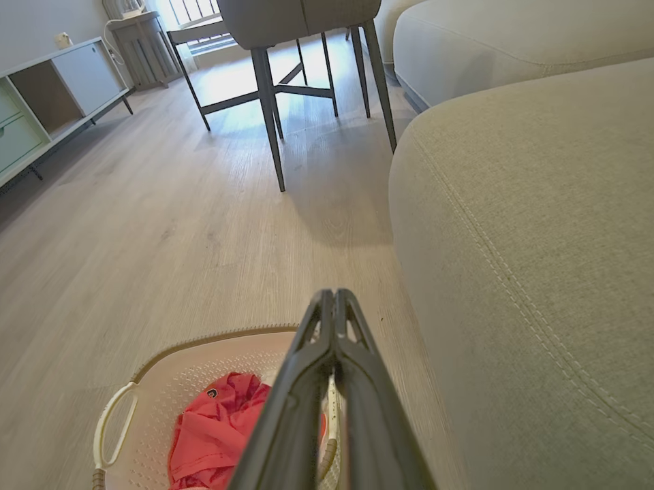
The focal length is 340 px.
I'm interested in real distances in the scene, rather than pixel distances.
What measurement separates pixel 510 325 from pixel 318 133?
1.327 metres

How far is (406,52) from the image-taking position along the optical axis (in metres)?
1.352

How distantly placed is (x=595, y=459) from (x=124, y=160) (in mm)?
2078

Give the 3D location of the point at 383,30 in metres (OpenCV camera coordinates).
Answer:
(0.272, -1.042, 1.608)

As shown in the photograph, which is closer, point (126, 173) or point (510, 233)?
point (510, 233)

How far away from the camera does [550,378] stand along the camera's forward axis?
210mm

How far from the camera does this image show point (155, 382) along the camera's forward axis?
1.641 ft

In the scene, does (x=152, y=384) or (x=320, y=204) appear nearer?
(x=152, y=384)

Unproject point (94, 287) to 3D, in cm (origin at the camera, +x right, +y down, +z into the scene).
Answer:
(-66.6, 12.2, 96.3)

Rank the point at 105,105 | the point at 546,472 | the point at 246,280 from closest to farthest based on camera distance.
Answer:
the point at 546,472 → the point at 246,280 → the point at 105,105

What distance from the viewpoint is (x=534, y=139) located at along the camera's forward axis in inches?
12.94

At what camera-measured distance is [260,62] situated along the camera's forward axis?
0.967m

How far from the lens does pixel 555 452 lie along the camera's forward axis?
0.672 feet

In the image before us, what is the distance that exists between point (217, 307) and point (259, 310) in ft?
0.366

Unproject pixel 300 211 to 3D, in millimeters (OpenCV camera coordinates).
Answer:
(-80, -102, 1013)

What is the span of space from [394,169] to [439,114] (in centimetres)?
9.8

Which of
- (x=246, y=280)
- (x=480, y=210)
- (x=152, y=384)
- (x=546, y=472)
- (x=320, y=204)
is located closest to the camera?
(x=546, y=472)

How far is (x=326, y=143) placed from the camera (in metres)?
1.344

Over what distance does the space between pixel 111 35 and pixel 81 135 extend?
0.896 m

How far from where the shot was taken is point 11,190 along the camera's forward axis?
73.02 inches

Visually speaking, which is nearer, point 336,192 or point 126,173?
point 336,192

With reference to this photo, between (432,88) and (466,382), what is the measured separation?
1044 millimetres

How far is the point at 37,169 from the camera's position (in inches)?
80.71
